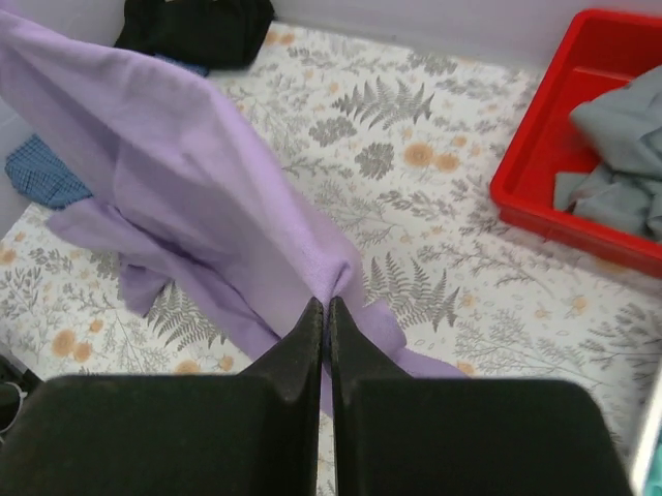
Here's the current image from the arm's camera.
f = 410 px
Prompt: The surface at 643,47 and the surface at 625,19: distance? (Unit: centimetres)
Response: Roughly 4.2 centimetres

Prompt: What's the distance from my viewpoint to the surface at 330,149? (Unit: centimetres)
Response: Roughly 60.2 centimetres

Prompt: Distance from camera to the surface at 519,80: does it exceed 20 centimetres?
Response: Yes

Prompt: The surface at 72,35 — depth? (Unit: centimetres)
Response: Roughly 71.6 centimetres

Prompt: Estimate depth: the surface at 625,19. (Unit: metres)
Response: Roughly 0.469 metres

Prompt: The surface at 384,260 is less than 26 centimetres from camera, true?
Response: No

